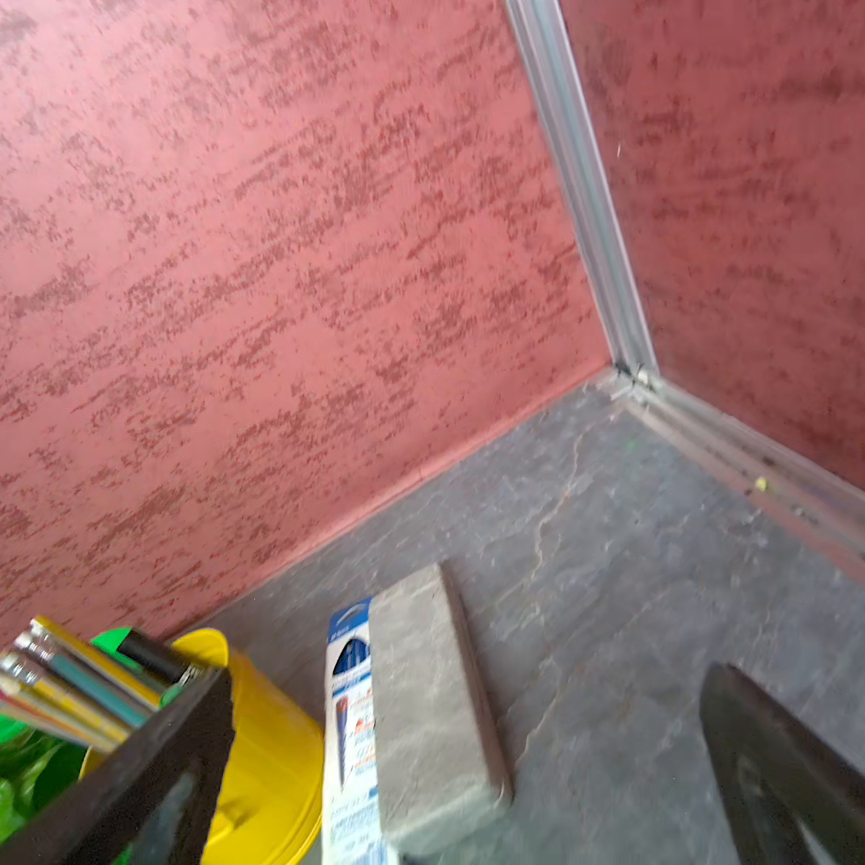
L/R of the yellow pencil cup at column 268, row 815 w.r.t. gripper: Left.
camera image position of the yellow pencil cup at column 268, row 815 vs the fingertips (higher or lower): Lower.
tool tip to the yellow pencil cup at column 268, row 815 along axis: 9.1 centimetres.
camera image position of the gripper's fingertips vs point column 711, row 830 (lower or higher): Higher.
